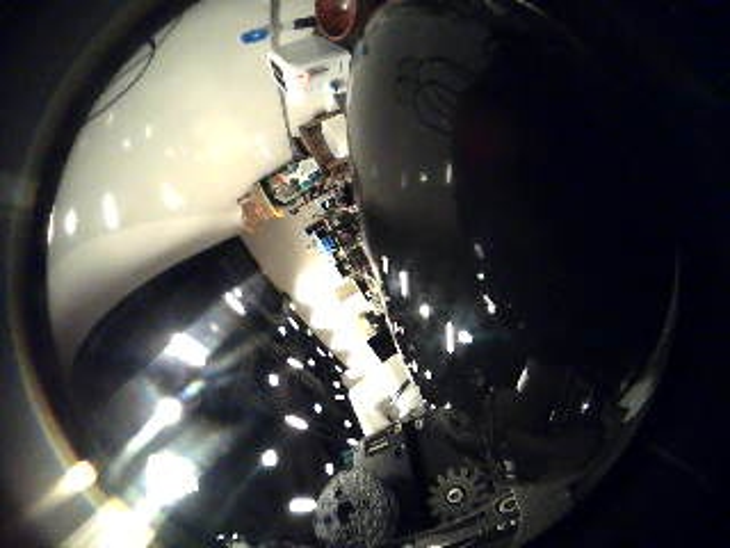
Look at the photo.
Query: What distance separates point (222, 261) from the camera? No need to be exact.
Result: Approx. 3.6 metres
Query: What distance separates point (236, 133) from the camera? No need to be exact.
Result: Approx. 0.7 metres
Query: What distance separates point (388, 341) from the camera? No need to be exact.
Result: Approx. 2.3 metres
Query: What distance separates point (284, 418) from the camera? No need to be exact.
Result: Approx. 2.7 metres
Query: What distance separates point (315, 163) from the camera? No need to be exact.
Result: Approx. 1.1 metres
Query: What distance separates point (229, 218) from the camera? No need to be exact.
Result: Approx. 2.3 metres
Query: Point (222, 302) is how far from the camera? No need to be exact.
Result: Approx. 3.1 metres
